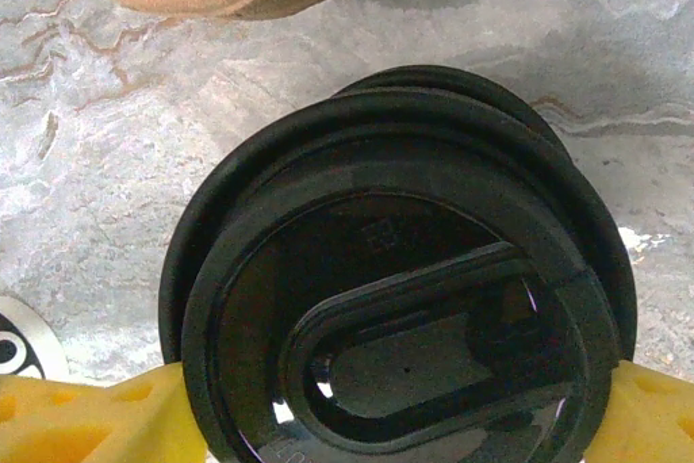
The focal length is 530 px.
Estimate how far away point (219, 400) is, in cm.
8.8
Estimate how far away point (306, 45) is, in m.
0.154
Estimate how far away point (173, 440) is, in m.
0.080
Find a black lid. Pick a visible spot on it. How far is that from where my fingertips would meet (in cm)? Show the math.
Where the fingertips would meet: at (393, 391), depth ~ 9.3 cm
Black lid: at (399, 293), depth ~ 8.1 cm
Ahead = object depth - fingertip depth = 8.1 - 9.3 = -1.2 cm
Right of the fingertips ~ 0.1 cm
Down from the fingertips ~ -2.0 cm
Total distance = sqrt(ahead**2 + right**2 + down**2) = sqrt((-1.2)**2 + 0.1**2 + (-2.0)**2) = 2.3 cm
